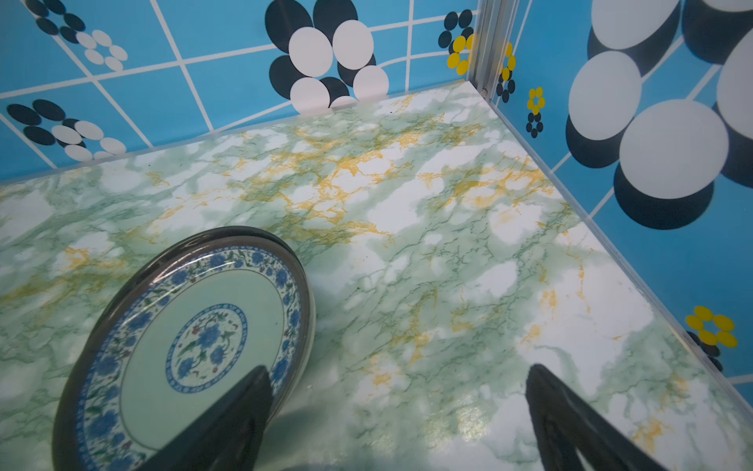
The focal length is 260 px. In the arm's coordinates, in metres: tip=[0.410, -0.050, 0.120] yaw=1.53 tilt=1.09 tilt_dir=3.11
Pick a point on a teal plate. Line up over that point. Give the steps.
Teal plate: at (195, 326)
Spot straight below the gripper: (399, 403)
Error right in the picture ≈ -0.147 m
Error up in the picture ≈ 0.044 m
Picture right, in the arm's axes = (cos(yaw), sin(yaw)) = (cos(1.53), sin(1.53)) = (0.041, 0.999)
Picture up, in the arm's axes = (-sin(yaw), cos(yaw)) = (-0.999, 0.041)
Move = error right × picture right + error up × picture up = -0.147 × (0.041, 0.999) + 0.044 × (-0.999, 0.041) = (-0.050, -0.145) m
New position = tip + move = (0.410, -0.050) + (-0.050, -0.145) = (0.360, -0.195) m
Distance to move = √((-0.050)² + (-0.145)²) = 0.153 m
Lined up to begin with (within 0.02 m)? 0.153 ≥ 0.02, so no
